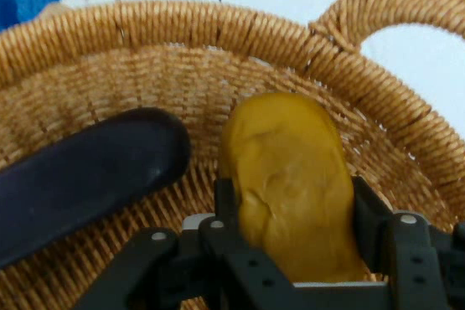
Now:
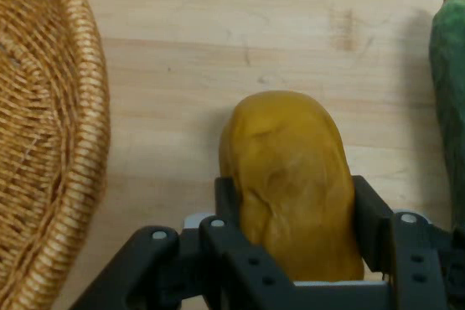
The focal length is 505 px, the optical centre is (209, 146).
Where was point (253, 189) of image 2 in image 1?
moved
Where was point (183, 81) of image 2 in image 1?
out of view
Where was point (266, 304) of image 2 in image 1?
on the gripper
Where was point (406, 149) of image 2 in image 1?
out of view
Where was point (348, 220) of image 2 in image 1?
moved
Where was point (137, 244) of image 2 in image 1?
on the gripper
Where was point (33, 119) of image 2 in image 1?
out of view
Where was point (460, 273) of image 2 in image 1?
moved
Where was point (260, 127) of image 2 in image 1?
moved
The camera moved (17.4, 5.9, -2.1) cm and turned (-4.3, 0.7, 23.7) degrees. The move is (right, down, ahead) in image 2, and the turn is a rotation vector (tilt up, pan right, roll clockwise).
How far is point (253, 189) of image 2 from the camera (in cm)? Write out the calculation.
Match in image 1: it moved, so can't triangulate
Depth by eye: about 17.2 cm
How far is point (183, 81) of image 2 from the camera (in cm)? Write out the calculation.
Match in image 1: out of view, so can't triangulate
Depth by eye: about 25.6 cm
